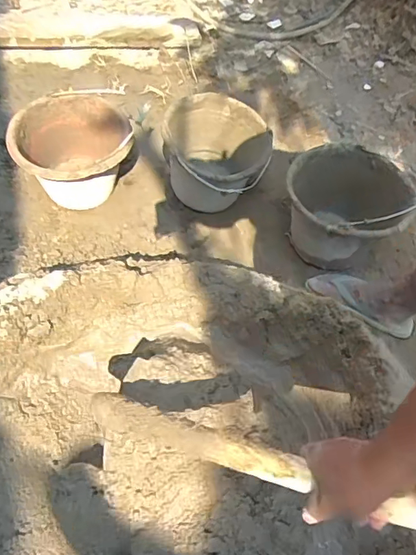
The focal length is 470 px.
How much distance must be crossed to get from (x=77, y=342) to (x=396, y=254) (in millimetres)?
933

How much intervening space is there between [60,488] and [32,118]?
3.079 ft

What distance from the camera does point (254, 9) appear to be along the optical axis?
2.065 meters

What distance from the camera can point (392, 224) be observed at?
1058 millimetres

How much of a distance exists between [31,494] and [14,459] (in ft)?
0.227

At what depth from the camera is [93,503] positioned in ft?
2.629

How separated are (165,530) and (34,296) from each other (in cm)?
46.5

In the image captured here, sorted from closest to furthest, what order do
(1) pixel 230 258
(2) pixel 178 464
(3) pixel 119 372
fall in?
1. (2) pixel 178 464
2. (3) pixel 119 372
3. (1) pixel 230 258

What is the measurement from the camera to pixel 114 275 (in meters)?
0.876

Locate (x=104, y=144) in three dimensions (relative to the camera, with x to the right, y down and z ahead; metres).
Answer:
(-0.301, -0.383, 1.401)

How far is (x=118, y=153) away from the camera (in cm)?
122.0

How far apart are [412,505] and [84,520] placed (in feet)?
1.854

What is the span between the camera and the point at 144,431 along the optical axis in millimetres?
626

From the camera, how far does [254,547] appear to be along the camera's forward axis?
2.294 ft

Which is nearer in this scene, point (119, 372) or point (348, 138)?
point (119, 372)

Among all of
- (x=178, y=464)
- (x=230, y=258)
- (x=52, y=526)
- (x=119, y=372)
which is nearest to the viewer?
(x=178, y=464)

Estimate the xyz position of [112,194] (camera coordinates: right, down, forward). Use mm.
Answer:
(-275, -237, 1389)

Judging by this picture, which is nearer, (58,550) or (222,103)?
(58,550)

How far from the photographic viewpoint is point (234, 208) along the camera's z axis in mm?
1374

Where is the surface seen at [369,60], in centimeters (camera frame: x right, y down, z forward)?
(61.7, -82.2, 183.7)

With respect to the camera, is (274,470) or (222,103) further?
(222,103)

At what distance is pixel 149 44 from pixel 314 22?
2.248 feet

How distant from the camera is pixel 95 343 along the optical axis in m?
0.911
